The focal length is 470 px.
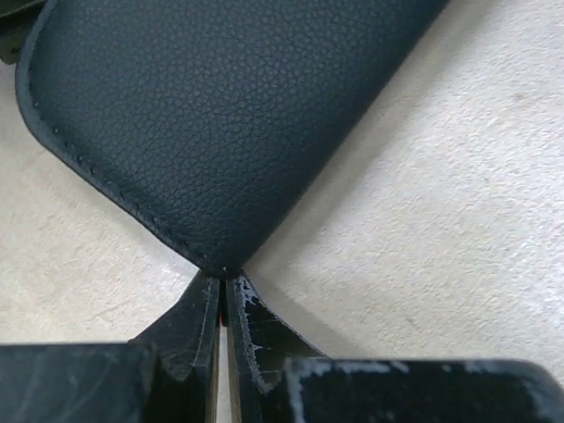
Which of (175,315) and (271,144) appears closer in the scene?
(175,315)

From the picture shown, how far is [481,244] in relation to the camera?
0.133m

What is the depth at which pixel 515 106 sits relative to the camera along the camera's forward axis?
132 millimetres

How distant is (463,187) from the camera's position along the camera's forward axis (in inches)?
5.31

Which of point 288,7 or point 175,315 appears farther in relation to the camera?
point 288,7

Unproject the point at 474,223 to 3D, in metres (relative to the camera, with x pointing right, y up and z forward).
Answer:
(0.051, -0.003, 0.133)

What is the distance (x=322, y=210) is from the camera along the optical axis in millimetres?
147

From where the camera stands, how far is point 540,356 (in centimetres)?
12.7

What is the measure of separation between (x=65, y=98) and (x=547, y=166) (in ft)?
0.429

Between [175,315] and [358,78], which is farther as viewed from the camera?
[358,78]

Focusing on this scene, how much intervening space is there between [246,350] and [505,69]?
0.347 ft

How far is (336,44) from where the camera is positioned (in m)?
0.123

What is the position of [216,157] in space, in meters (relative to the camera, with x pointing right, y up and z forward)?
(-0.018, 0.015, 0.126)

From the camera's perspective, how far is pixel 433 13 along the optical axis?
130 millimetres

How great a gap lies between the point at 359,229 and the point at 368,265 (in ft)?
0.035

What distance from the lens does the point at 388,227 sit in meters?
0.140

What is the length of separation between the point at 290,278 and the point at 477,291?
0.052 m
